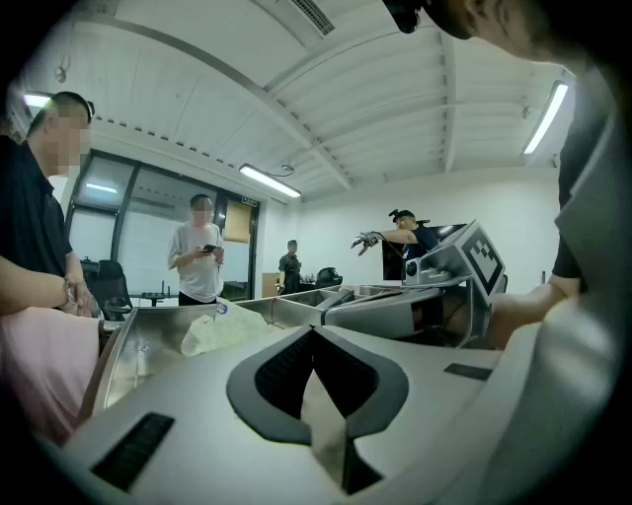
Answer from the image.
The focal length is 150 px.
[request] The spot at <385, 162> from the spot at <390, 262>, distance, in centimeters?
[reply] 178.0 cm
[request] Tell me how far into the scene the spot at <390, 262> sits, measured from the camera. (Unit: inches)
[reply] 92.2 in
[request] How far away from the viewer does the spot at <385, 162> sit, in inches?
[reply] 89.5 in
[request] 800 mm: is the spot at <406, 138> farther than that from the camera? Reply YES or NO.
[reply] YES
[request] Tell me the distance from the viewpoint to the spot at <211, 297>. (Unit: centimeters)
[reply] 109.7 cm
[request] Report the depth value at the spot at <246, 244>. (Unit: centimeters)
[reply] 293.9 cm
